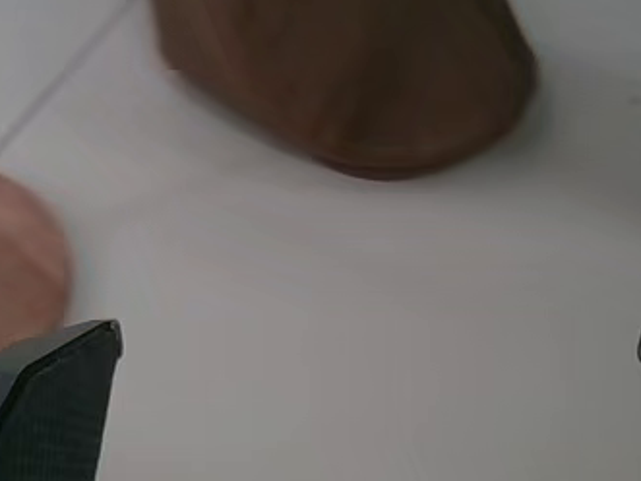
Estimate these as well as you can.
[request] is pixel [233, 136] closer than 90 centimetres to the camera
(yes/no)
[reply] Yes.
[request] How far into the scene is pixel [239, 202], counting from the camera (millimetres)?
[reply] 377 millimetres.
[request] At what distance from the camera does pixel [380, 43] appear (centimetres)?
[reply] 37.8 centimetres.
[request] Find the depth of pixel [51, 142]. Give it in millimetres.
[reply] 393 millimetres.
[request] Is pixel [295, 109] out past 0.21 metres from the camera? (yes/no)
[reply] Yes.
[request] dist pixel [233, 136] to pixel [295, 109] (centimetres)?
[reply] 4.4 centimetres.
